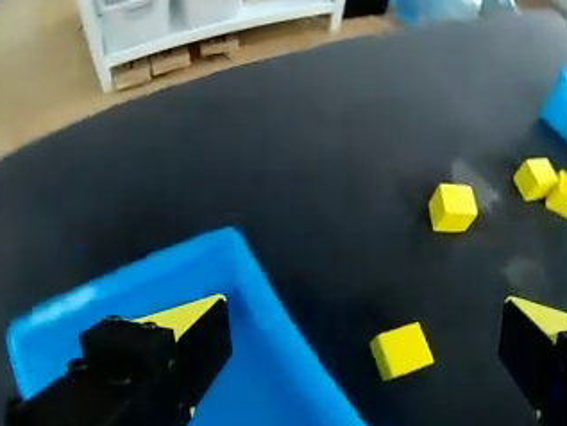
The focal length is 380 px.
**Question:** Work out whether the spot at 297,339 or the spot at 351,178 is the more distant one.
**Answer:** the spot at 351,178

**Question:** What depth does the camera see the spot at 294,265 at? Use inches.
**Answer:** 11.2 in

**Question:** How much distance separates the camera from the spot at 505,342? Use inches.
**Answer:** 4.1 in

